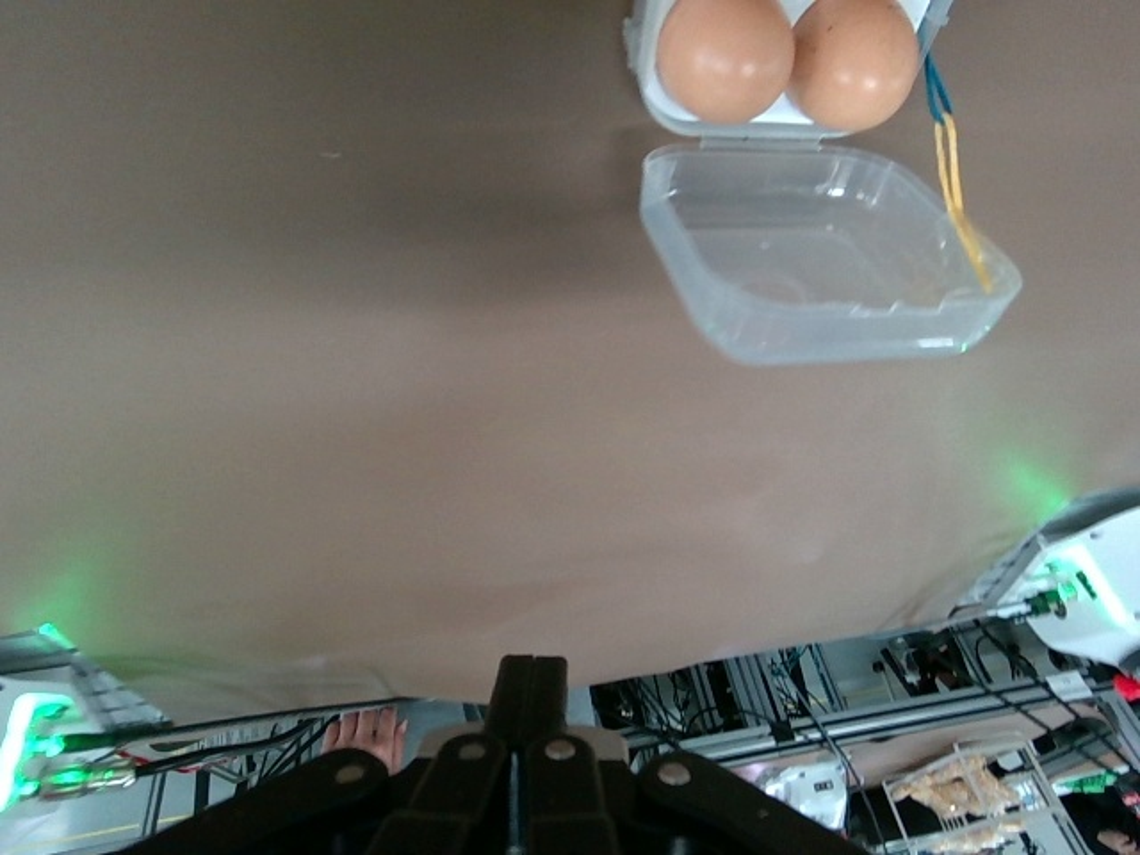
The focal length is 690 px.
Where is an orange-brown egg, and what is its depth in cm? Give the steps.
Pixel: (725, 52)
Edges: (658, 61), (791, 61)
Apparent size = 791 − 658 = 133 px
True size ≈ 4.2 cm
Depth = focal length × true size / apparent size = 690 × 4.2 / 133 = 21.8 cm
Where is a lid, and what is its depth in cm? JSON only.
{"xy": [806, 250], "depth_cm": 26.6}
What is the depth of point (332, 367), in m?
0.345
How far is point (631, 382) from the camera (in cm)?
39.6
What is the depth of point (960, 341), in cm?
20.8
